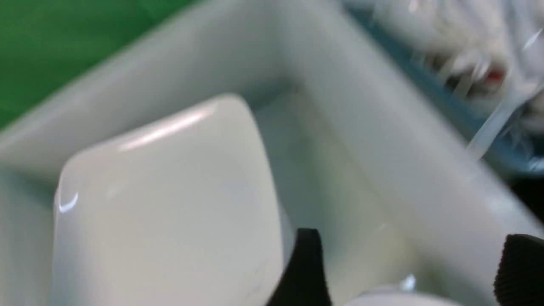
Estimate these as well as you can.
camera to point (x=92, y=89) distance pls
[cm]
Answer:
approximately 40.0 centimeters
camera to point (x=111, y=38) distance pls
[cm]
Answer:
approximately 40.2 centimeters
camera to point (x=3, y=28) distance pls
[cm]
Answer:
approximately 34.8 centimeters
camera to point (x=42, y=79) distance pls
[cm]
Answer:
approximately 40.1 centimeters
